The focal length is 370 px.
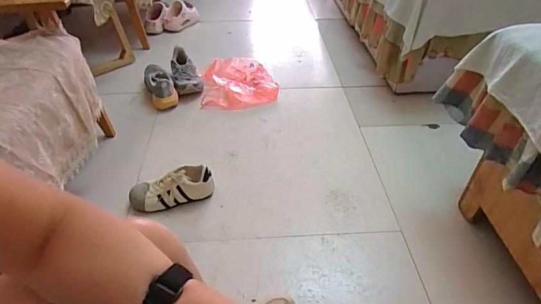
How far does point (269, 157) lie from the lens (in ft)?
4.129

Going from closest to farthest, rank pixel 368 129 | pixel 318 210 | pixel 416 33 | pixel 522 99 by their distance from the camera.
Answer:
pixel 522 99, pixel 318 210, pixel 416 33, pixel 368 129

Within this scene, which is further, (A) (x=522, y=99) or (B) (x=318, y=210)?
(B) (x=318, y=210)

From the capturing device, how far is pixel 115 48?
5.562 feet

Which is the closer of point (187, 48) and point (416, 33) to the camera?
point (416, 33)

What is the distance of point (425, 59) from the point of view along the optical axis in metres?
1.337

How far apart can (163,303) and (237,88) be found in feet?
4.146

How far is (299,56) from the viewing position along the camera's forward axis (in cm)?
173.2

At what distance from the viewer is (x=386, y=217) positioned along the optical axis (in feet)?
3.433

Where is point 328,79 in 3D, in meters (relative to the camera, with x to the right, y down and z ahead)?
(0.246, -0.308, 1.558)

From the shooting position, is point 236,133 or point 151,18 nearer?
point 236,133

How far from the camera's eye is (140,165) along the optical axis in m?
1.373

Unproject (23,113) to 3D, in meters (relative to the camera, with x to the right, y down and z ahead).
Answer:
(-0.558, -0.088, 0.830)

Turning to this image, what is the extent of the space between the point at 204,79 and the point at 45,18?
2.019 feet

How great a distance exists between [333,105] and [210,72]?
1.798 ft

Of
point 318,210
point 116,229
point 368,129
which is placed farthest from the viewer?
point 368,129

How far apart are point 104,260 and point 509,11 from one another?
1.319m

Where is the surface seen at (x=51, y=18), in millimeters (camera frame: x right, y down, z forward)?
(-634, -387, 1063)

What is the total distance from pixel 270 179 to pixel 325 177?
18.0 centimetres

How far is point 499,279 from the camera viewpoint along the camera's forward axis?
2.969 feet

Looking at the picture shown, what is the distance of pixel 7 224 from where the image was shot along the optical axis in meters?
0.295

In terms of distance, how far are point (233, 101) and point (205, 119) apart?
0.146 metres

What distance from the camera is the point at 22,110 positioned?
0.829 meters
